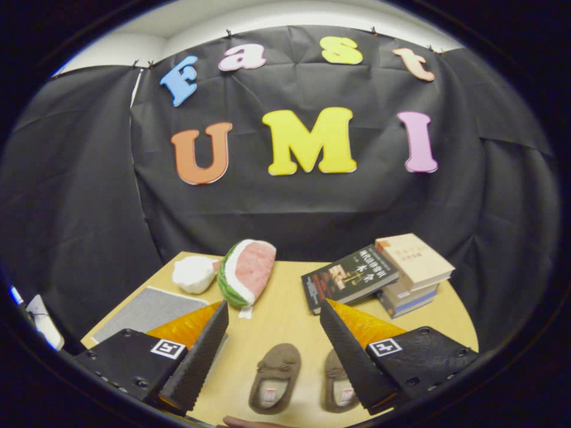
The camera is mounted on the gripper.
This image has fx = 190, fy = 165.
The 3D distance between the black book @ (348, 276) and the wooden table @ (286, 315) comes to 213 millimetres.
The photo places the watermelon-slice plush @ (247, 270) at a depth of 511 millimetres.
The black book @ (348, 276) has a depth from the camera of 490 millimetres.
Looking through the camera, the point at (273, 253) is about 677 millimetres away.
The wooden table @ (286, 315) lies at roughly 460 millimetres from the camera.
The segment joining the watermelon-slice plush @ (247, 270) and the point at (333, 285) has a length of 246 millimetres.
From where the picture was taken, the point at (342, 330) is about 92 millimetres away.
